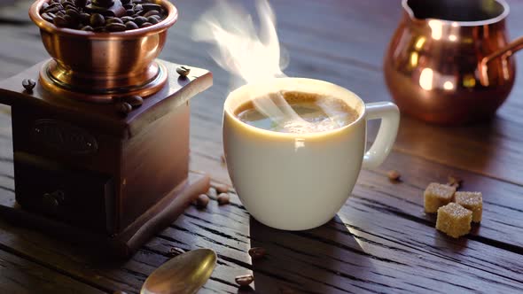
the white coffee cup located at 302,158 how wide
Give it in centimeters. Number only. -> 8.8
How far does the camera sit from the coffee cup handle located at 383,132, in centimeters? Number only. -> 70.8
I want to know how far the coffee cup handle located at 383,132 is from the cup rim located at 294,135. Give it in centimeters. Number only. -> 8.6
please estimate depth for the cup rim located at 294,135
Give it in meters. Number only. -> 0.644
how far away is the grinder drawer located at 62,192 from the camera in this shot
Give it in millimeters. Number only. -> 667
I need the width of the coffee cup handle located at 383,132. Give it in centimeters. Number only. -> 2.1
